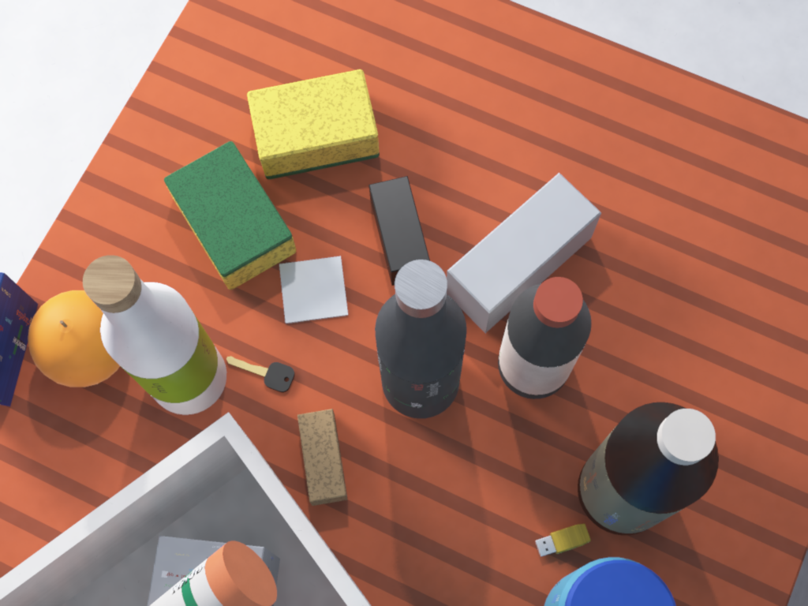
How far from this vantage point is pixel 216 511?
827mm

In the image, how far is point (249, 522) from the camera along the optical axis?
0.82 metres

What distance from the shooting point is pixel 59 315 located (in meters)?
0.81

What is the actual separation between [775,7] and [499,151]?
1018 millimetres

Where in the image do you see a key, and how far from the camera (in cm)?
(269, 374), 85.7 cm

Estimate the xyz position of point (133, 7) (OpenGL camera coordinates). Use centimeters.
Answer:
(-42.5, 46.5, -175.2)

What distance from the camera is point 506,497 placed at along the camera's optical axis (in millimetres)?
830

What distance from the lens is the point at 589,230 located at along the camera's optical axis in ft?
2.83

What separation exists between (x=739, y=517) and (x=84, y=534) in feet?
1.53

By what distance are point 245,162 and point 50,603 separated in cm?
35.7

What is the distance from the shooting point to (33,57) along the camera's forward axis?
172.7cm

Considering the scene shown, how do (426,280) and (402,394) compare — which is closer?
(426,280)

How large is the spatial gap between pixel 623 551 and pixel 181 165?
0.47 meters

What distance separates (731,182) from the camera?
35.63 inches

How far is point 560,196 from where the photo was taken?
0.84 meters

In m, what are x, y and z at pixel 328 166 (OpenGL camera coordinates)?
(-0.062, 0.112, -0.910)

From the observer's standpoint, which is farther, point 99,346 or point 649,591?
point 99,346

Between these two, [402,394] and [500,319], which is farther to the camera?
[500,319]
